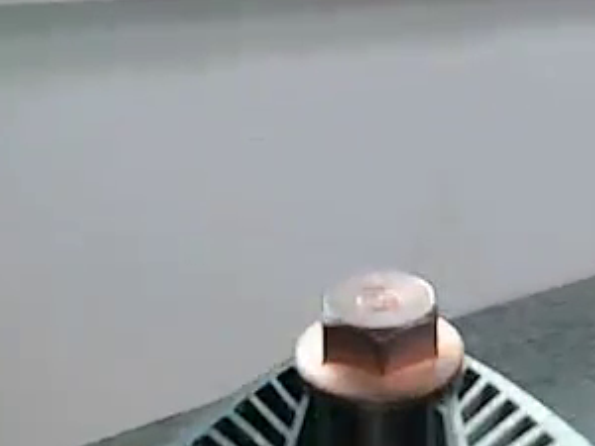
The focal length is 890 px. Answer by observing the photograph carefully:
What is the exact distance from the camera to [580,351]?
58.0 centimetres

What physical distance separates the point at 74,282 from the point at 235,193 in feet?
0.320

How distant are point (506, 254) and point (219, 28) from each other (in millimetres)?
285

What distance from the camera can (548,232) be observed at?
0.657 meters

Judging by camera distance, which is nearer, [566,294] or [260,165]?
[260,165]

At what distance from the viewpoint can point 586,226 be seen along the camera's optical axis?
2.225 ft

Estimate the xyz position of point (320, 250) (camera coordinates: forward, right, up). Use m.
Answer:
(0.551, 0.014, -0.017)

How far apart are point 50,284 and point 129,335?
0.055 m

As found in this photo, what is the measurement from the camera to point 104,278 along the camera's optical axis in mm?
483

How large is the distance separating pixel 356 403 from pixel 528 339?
509 millimetres

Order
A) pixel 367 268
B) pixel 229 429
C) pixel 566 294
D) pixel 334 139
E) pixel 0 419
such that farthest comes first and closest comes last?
pixel 566 294, pixel 367 268, pixel 334 139, pixel 0 419, pixel 229 429

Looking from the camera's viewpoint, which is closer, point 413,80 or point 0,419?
point 0,419

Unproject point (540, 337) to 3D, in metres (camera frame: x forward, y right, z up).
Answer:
(0.602, 0.167, -0.079)

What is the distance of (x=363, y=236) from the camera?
22.29 inches

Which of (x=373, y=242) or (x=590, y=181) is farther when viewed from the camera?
(x=590, y=181)

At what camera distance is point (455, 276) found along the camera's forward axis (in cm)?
61.9

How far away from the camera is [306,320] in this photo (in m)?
0.561

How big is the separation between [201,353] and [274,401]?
415mm

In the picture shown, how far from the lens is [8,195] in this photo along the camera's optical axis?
0.444 metres

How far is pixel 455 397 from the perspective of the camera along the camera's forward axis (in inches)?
4.47

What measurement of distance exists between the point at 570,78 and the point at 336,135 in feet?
0.651

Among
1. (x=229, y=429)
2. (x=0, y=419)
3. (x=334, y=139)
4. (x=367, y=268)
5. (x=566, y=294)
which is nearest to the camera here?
(x=229, y=429)

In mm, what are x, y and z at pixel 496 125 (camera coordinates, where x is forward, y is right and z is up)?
(597, 135, 66)
